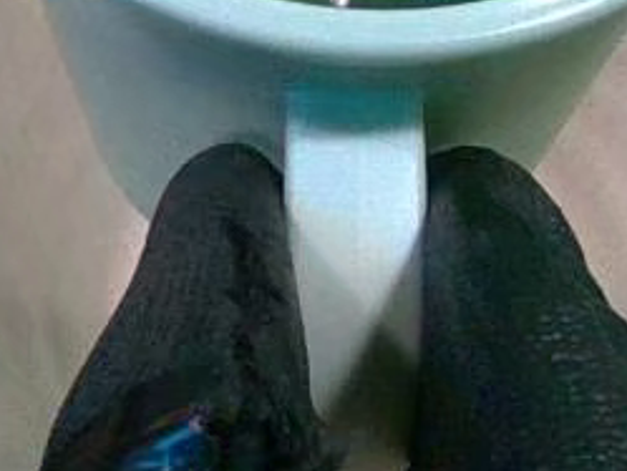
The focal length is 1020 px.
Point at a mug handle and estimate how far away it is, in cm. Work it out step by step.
Location: (356, 142)
Edges: (355, 89), (355, 449)
Span in pixels = 449 - 89 = 360 px
Real span ~ 3.0 cm
Distance from the camera = focal length * real span / span in pixels = 1020 * 3.0 / 360 = 8.5 cm
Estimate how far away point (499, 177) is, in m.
0.083
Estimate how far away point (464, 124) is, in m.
0.091
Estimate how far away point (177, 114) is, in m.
0.099
